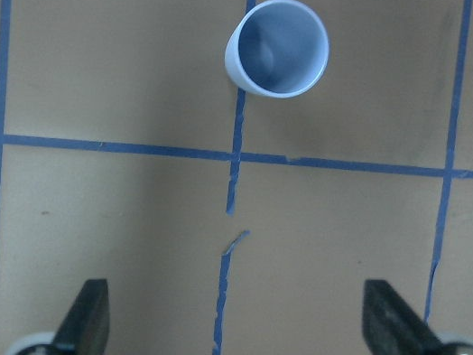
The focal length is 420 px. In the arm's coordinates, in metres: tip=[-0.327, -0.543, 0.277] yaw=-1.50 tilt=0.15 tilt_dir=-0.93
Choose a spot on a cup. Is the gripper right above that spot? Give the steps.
Cup: pixel (276, 50)
Going straight down, the gripper lands at: (181, 185)
Gap right in the picture: about 0.100 m
Gap up in the picture: about 0.139 m
Picture right, in the arm's axes = (cos(yaw), sin(yaw)) = (cos(-1.50), sin(-1.50)) = (0.071, -0.997)
Picture up, in the arm's axes = (-sin(yaw), cos(yaw)) = (0.997, 0.071)
Move = gap right * picture right + gap up * picture up = 0.100 * (0.071, -0.997) + 0.139 * (0.997, 0.071) = (0.146, -0.090) m
Goal = tip + move = (-0.327, -0.543) + (0.146, -0.090) = (-0.181, -0.633) m
Length of the move = sqrt(0.146^2 + (-0.090)^2) = 0.172 m
Lined up (within 0.02 m)? 0.172 >= 0.02, so no
